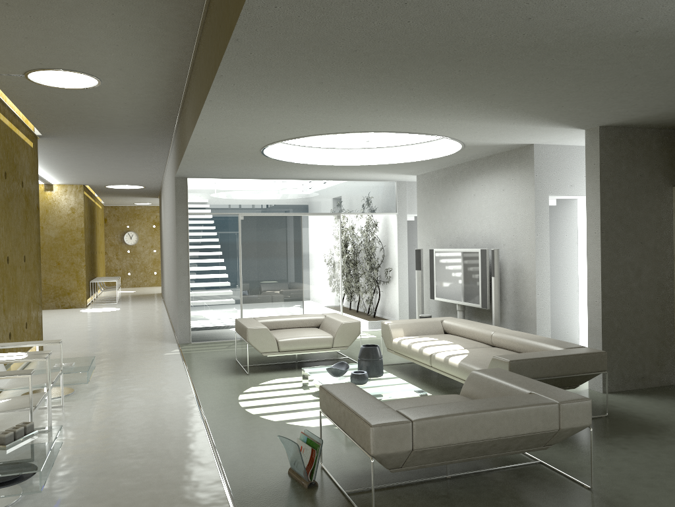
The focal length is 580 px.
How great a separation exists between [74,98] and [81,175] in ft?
24.7

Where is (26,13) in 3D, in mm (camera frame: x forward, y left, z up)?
(4304, 2288, 1764)

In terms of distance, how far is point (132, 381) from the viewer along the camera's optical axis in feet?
22.6

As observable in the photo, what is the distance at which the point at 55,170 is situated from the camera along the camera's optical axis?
504 inches

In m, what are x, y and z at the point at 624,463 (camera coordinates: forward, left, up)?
(4.06, -1.99, -1.46)

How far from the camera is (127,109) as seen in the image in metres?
7.31

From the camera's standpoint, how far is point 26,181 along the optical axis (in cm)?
808

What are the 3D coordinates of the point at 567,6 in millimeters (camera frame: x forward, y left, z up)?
(2865, -1126, 1210)

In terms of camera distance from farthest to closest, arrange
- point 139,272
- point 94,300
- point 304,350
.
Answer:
1. point 139,272
2. point 94,300
3. point 304,350

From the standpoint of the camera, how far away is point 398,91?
440 centimetres

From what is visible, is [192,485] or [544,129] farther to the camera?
[544,129]

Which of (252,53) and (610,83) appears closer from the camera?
(252,53)

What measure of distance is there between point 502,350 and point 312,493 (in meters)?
3.11

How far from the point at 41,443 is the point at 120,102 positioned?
4430 millimetres

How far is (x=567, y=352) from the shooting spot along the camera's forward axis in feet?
16.8

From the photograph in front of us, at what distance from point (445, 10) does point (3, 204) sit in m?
5.90

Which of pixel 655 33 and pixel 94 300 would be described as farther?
pixel 94 300

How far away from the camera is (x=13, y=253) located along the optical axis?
7.22 metres

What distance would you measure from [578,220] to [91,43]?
5766 millimetres

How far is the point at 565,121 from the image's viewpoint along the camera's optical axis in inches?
221

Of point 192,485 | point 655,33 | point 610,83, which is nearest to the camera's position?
point 655,33

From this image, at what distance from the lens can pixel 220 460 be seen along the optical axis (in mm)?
4264

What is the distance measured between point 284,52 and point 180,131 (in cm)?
470
